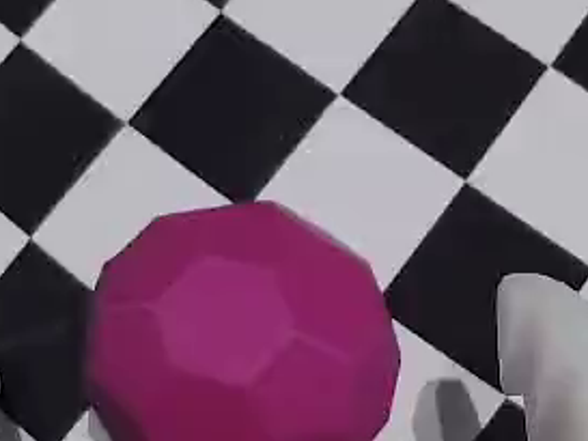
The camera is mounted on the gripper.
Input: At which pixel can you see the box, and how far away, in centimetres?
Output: Not in view
Input: What's the straight distance from the point at <210, 287> over to the pink ball at pixel <248, 358>?
Output: 0.8cm
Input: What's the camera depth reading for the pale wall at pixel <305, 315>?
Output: No pale wall visible
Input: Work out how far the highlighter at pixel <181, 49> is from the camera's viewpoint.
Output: Highlighter not found
